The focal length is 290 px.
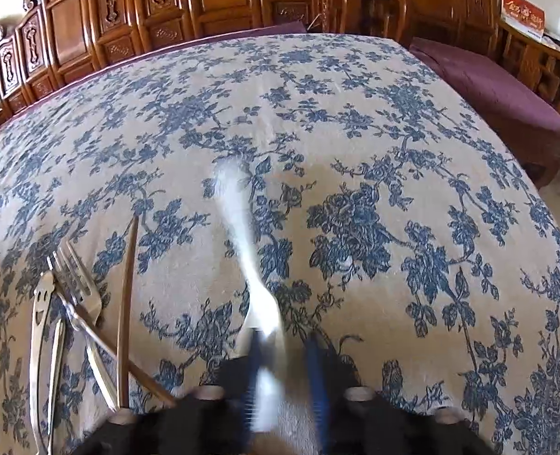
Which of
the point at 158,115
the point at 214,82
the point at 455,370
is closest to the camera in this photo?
the point at 455,370

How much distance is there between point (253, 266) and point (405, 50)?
481 millimetres

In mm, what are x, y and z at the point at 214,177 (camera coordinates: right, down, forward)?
(-46, -36, 197)

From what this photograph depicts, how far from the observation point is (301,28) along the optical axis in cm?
82.0

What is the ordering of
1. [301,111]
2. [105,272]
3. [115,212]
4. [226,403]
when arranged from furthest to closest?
[301,111], [115,212], [105,272], [226,403]

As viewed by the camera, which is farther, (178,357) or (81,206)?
(81,206)

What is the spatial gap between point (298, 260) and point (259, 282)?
0.024 meters

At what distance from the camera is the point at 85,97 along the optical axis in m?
0.376

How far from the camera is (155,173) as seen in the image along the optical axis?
208 millimetres

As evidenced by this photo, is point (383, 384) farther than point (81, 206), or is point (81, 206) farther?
point (81, 206)

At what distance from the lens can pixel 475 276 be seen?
0.138 m

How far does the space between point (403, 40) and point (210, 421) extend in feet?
2.351

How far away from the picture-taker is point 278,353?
12.1 centimetres

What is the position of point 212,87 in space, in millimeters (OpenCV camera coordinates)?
(-77, -165, 300)

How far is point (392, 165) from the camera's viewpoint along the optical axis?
0.644 feet

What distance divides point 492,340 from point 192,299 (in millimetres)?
164

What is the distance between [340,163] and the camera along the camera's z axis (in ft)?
0.652

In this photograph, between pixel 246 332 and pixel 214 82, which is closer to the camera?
pixel 246 332

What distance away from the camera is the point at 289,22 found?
2.912 feet

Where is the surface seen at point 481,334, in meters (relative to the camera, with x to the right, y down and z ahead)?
(0.107, 0.052, 0.116)

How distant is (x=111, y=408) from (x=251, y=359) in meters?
0.087

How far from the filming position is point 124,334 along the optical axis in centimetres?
12.7

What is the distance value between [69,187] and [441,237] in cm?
30.6
